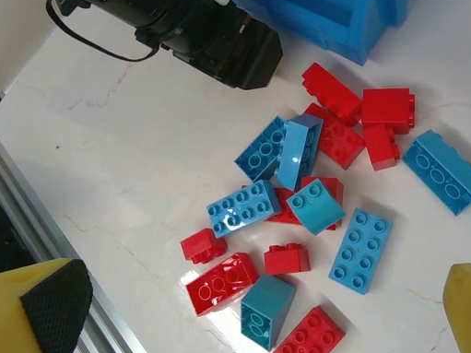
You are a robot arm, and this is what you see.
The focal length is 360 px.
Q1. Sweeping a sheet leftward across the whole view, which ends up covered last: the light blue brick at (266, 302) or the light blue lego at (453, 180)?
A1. the light blue brick

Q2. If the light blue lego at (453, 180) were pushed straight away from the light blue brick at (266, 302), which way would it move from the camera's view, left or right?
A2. right

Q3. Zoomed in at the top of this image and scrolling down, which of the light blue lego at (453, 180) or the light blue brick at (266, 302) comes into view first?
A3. the light blue lego

